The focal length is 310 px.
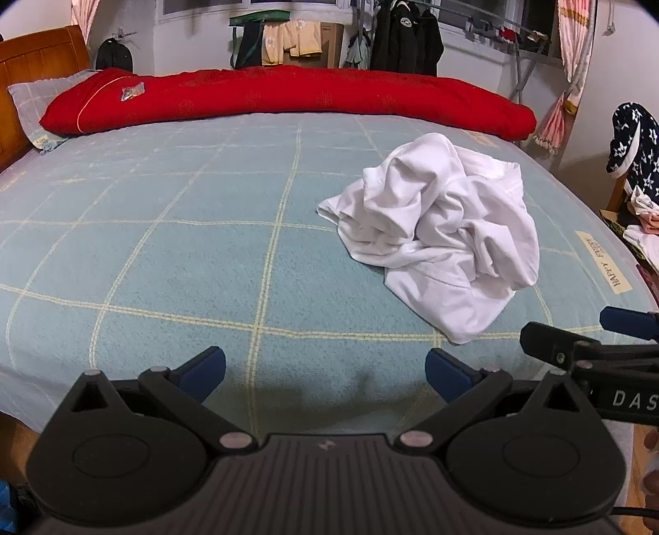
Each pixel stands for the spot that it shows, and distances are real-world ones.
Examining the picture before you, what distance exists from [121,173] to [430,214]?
0.545m

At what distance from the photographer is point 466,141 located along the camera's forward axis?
74.0cm

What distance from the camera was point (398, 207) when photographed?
254mm

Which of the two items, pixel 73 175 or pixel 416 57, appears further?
pixel 416 57

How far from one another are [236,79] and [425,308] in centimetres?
85.2

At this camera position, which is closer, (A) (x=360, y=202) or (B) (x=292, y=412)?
(B) (x=292, y=412)

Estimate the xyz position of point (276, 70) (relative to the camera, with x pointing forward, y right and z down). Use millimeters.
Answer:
(835, -171, -689)

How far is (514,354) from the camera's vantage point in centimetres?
26.4

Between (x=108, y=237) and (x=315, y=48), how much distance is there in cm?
178.9

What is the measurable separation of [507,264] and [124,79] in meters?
1.261

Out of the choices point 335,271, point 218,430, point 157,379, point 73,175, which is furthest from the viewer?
point 73,175

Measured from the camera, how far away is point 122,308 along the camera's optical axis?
0.823 ft

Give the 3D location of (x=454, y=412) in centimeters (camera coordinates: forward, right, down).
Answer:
(7.0, 3.3, 3.5)

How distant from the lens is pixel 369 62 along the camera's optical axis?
65.89 inches

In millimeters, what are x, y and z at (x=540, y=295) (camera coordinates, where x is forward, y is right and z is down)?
(326, 273, 22)

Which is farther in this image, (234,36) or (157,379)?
(234,36)

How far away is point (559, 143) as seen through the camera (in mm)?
1443

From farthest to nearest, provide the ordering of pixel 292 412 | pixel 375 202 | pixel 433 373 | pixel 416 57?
pixel 416 57 → pixel 375 202 → pixel 292 412 → pixel 433 373

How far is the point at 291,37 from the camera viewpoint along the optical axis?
142.9 cm

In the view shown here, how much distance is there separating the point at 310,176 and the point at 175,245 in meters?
0.239

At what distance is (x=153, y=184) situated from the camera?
0.429m

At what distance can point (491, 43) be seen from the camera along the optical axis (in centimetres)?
176.2

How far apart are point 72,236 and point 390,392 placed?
17.82 inches
